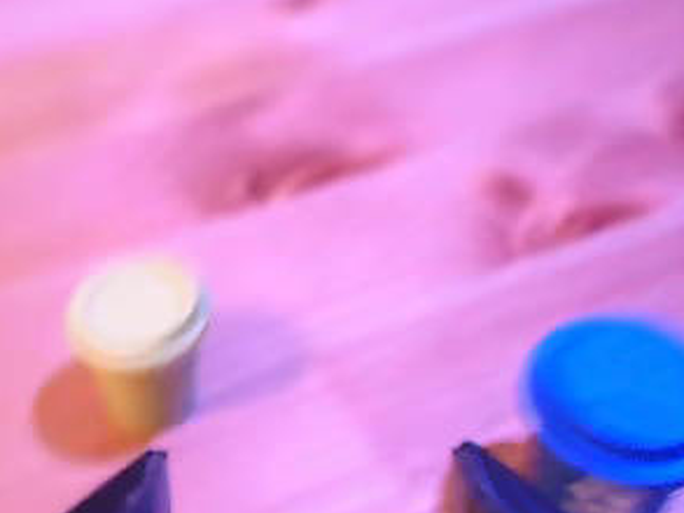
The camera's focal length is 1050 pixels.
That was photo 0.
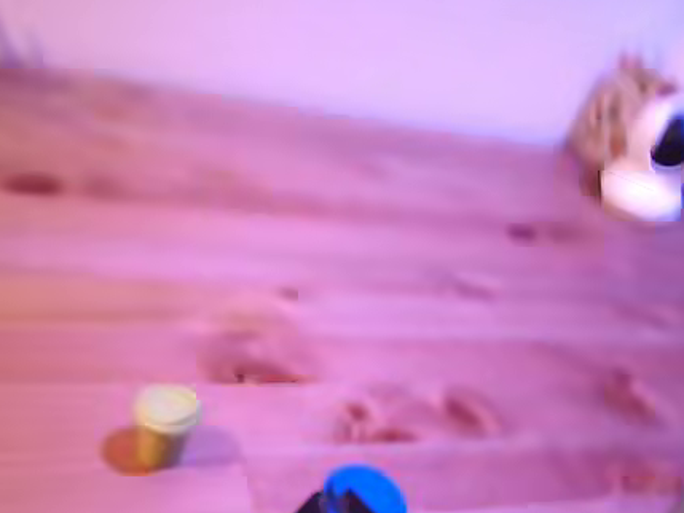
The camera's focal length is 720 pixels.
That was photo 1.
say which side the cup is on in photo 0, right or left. left
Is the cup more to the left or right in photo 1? left
